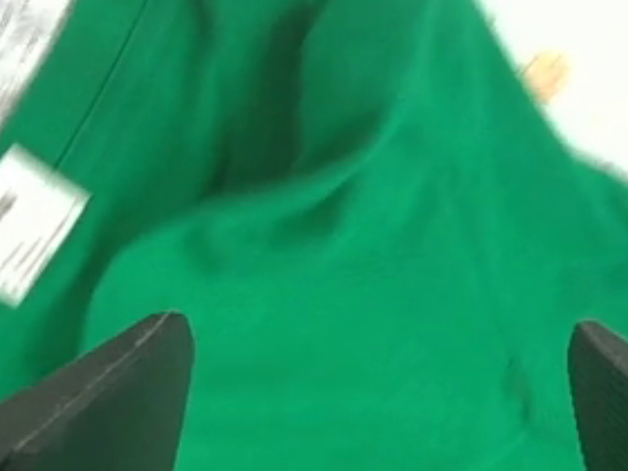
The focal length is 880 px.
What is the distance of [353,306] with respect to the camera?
0.287 metres

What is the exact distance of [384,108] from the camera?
0.720ft

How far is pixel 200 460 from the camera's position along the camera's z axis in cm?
28.5

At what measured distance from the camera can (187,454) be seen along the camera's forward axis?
28.2 centimetres

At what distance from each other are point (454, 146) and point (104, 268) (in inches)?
4.31

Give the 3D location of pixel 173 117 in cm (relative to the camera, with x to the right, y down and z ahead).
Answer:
(-3.7, -3.1, 23.8)

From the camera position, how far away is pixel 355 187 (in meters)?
0.256

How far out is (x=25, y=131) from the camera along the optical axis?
229mm

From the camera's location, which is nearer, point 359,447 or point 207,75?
point 207,75

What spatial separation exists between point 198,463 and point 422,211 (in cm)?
10.7

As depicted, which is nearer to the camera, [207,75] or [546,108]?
[207,75]

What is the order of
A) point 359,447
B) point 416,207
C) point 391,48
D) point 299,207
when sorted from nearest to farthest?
point 391,48 → point 299,207 → point 416,207 → point 359,447

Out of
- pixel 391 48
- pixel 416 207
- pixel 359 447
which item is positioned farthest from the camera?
pixel 359 447

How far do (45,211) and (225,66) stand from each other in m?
0.060

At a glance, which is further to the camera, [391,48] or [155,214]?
[155,214]

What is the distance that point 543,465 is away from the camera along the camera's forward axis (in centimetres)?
35.0

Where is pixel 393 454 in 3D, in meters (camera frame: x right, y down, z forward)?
(0.029, 0.079, 0.317)

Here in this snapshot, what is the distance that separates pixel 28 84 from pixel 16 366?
0.258ft

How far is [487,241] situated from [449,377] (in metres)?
0.054

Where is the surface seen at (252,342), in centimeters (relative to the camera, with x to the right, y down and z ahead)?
(-1.9, 3.3, 27.7)

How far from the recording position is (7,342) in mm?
247

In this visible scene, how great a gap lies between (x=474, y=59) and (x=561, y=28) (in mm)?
42

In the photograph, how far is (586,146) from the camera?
30.6 centimetres
